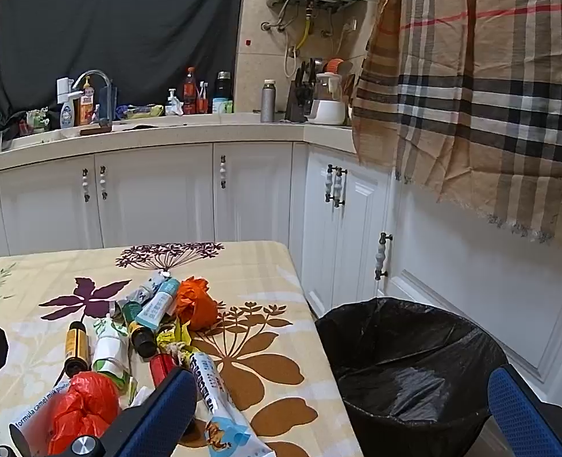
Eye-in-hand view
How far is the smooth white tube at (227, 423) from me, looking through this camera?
approximately 19.5 centimeters
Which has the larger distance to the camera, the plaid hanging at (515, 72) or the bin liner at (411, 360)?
the bin liner
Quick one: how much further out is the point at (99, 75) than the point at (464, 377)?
approximately 96.2 centimeters
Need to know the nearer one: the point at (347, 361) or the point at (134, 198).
the point at (347, 361)
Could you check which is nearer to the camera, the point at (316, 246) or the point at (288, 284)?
the point at (288, 284)
